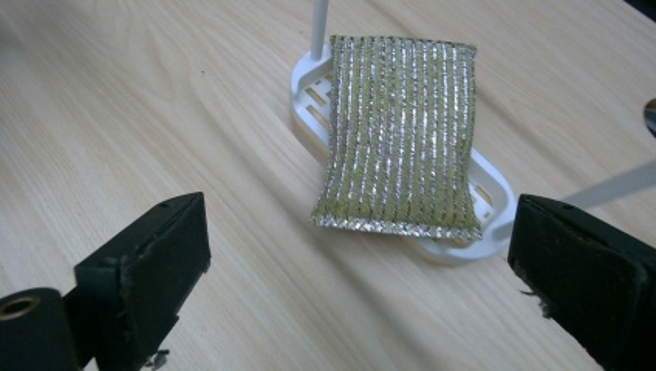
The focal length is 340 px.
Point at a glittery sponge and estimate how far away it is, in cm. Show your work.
Pixel: (399, 132)
Opposite edges: (330, 129), (470, 142)
Size in pixels = √((470 − 330)² + (142 − 129)²) = 141 px
Actual size ≈ 8.2 cm
Depth = focal length × actual size / size in pixels = 340 × 8.2 / 141 = 19.8 cm
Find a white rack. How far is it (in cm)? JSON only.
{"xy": [310, 95], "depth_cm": 22.7}
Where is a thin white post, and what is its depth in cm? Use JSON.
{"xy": [317, 27], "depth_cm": 19.7}
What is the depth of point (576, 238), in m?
0.071
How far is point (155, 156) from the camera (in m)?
0.216
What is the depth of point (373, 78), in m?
0.205
